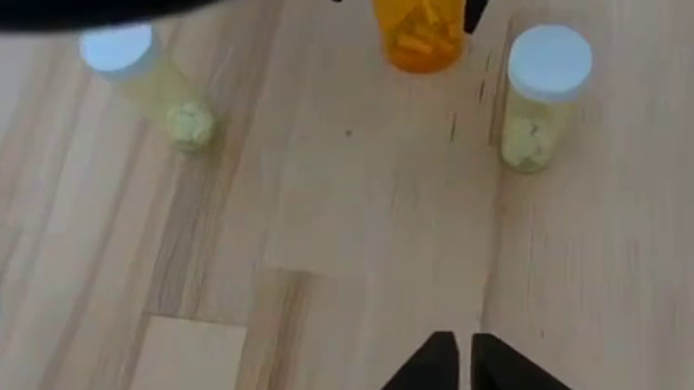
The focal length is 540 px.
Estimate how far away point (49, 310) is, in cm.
22.5
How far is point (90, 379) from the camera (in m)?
0.216
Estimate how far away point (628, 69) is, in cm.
24.1
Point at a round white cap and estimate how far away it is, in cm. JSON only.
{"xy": [120, 49], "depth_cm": 18.5}
